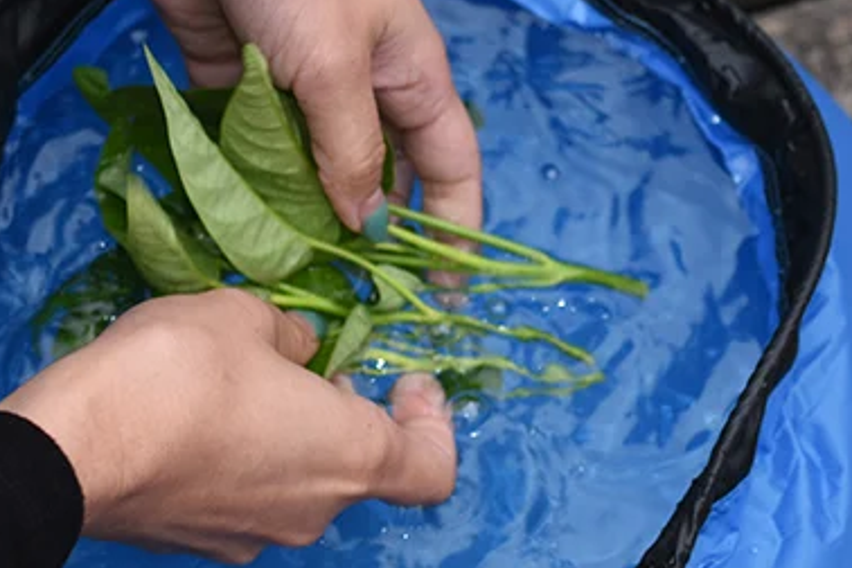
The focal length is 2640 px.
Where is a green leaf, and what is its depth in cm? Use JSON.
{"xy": [228, 197], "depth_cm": 86.0}
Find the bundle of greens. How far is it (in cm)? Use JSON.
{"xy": [298, 244], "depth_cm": 89.5}
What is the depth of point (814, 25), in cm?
106.3
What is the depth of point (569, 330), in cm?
100.0
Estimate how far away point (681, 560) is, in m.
0.829
